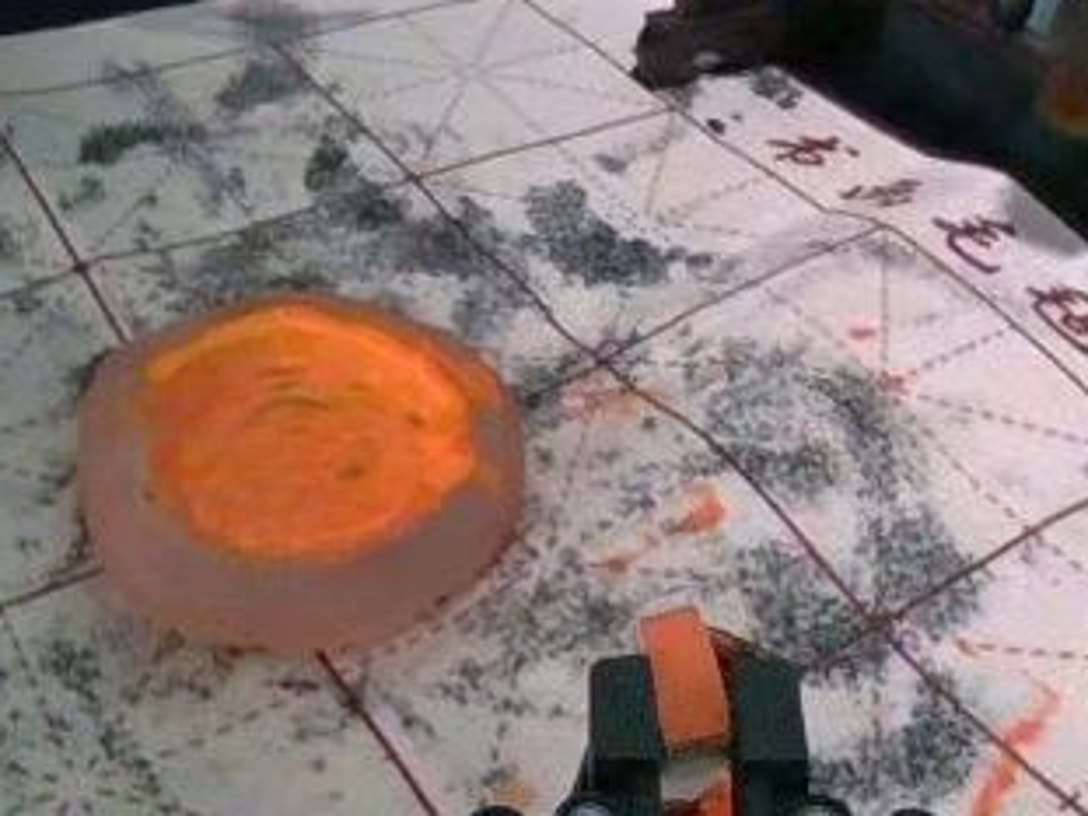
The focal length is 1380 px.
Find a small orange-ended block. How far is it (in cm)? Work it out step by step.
Location: (687, 674)
Edge pixels: (674, 615), (702, 748)
Size in pixels = √((702 − 674)² + (748 − 615)²) = 136 px
Physical size ≈ 1.5 cm
Depth = focal length × physical size ÷ size in pixels = 1380 × 1.5 ÷ 136 = 15.2 cm
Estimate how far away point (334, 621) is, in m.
0.27
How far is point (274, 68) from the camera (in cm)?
46.0
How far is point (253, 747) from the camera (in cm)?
25.1
